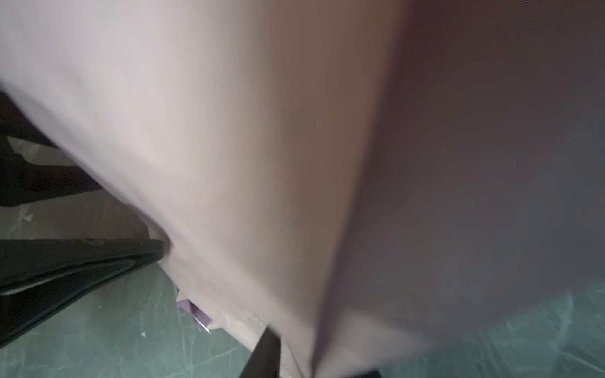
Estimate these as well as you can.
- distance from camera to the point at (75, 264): 3.8 inches
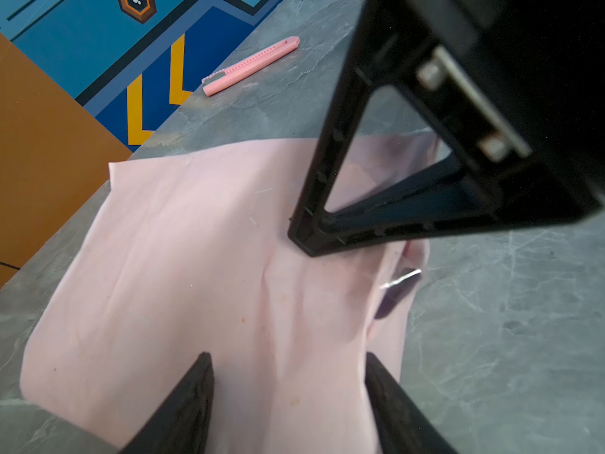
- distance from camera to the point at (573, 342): 5.3 inches
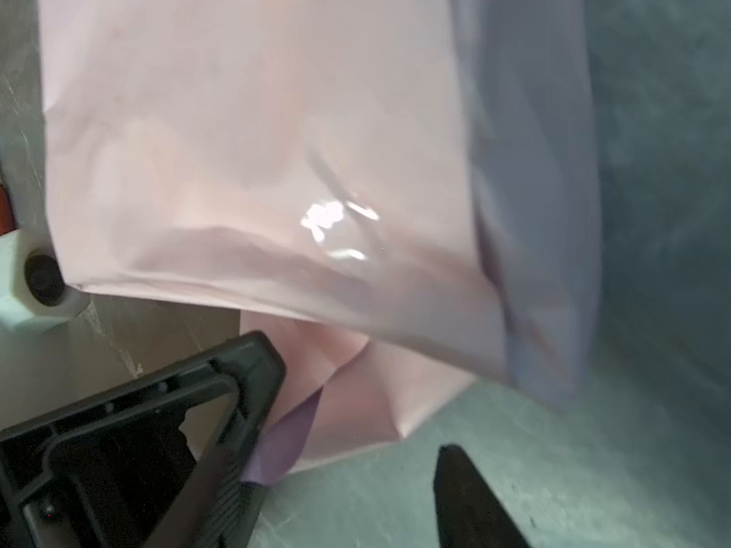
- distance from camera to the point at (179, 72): 3.3 inches
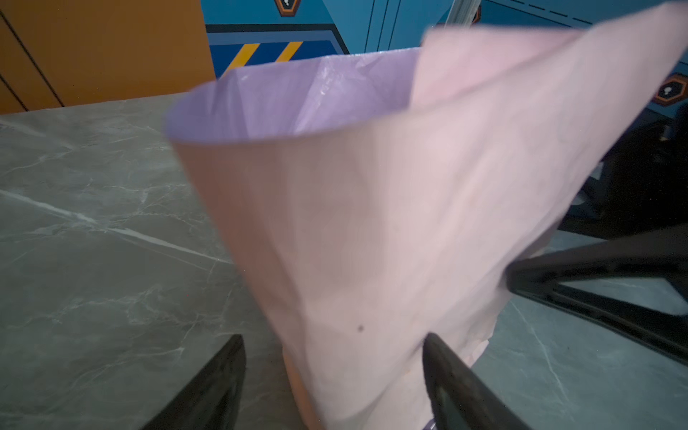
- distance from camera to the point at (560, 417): 6.9 inches
